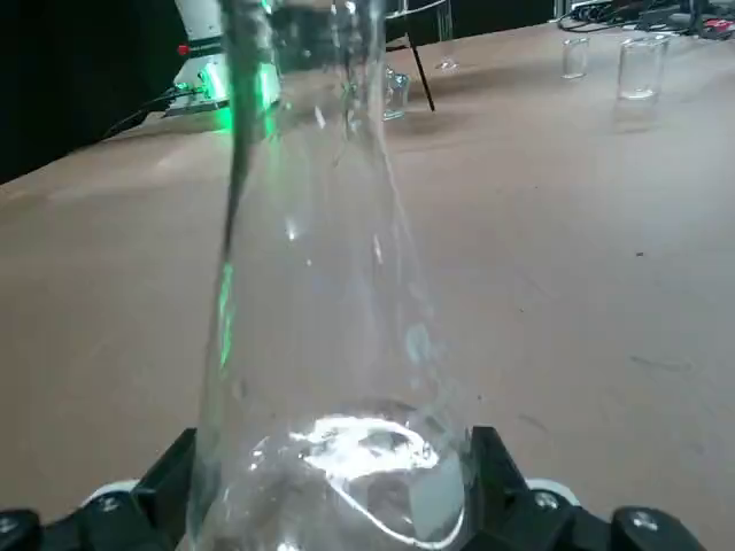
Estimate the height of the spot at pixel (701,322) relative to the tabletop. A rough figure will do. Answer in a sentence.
Its height is 0 inches.

